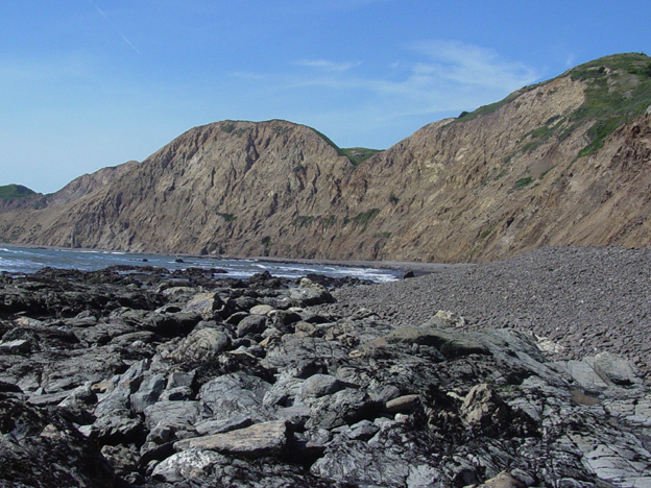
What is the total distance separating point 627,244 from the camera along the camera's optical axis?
99.8ft

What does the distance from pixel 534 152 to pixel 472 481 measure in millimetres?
53998

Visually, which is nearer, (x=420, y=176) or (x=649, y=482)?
(x=649, y=482)

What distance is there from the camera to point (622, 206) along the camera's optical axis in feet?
111

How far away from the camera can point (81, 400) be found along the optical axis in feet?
27.1

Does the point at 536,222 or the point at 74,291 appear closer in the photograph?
the point at 74,291

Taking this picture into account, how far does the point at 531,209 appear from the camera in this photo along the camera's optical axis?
4739cm

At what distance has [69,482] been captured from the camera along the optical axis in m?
5.30

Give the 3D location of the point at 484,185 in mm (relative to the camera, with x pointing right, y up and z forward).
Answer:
(17543, 6542, 58572)

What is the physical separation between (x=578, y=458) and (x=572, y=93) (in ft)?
199

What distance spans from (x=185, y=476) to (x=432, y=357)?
6470 millimetres

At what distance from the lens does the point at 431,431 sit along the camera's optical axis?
7708 mm

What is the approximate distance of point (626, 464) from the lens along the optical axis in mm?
7272

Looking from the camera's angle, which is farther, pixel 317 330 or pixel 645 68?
pixel 645 68

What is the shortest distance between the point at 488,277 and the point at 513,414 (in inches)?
457

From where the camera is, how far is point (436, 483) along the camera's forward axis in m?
6.51

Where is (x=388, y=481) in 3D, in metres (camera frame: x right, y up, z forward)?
(0.76, -2.88, 6.49)

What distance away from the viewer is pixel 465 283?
19.6m

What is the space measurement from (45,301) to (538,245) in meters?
36.8

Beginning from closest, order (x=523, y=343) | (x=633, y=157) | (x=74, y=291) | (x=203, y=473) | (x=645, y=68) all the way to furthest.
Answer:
(x=203, y=473) → (x=523, y=343) → (x=74, y=291) → (x=633, y=157) → (x=645, y=68)

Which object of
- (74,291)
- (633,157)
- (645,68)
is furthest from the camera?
(645,68)

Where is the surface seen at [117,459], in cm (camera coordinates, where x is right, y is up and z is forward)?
(-249, -257, 623)

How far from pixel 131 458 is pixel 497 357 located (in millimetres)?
7732
